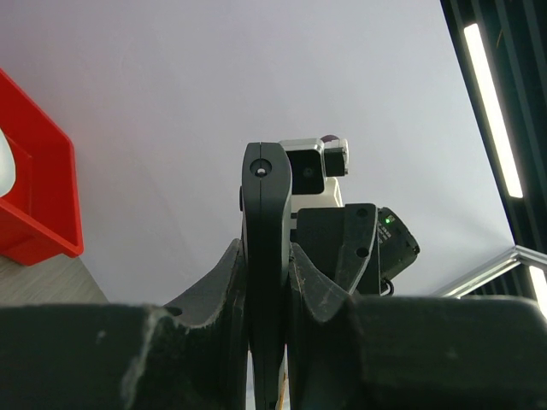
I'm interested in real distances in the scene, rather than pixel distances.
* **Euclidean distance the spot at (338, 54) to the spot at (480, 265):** 0.658 m
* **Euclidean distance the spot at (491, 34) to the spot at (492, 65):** 0.160 m
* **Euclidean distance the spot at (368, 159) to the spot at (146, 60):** 0.508 m
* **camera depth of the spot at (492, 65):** 1.844 m
